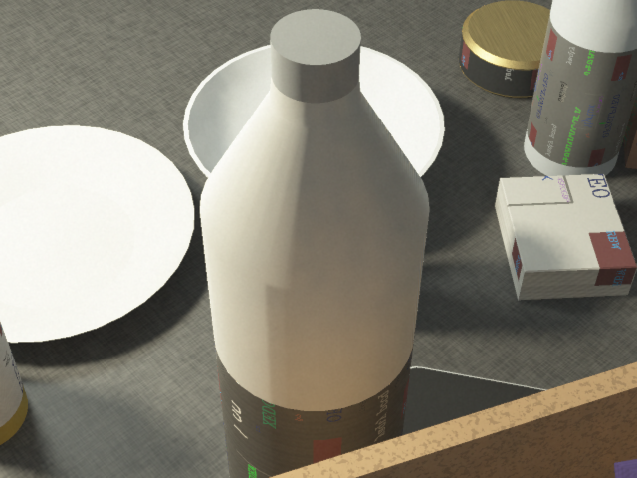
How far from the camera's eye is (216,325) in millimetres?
432

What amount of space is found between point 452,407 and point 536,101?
0.24 metres

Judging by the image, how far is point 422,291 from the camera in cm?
67.6

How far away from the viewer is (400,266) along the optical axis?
385 millimetres

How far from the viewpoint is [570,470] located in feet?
1.29

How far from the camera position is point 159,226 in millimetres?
697

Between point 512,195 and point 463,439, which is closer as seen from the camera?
point 463,439

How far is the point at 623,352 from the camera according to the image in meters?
0.65

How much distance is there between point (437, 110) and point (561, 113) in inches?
3.27

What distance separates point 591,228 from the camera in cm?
67.5

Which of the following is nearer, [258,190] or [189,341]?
[258,190]

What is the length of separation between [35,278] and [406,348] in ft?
1.06

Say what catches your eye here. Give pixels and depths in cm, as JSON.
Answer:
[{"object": "can", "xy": [504, 47], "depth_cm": 79.1}]

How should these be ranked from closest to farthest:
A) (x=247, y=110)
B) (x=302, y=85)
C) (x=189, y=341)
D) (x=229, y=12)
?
1. (x=302, y=85)
2. (x=189, y=341)
3. (x=247, y=110)
4. (x=229, y=12)

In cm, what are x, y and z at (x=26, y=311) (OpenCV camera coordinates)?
(-18.2, 4.5, 65.6)

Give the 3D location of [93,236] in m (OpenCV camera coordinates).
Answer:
(-0.150, -0.002, 0.701)

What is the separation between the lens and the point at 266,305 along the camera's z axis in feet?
1.27

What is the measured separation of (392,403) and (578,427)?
0.11m
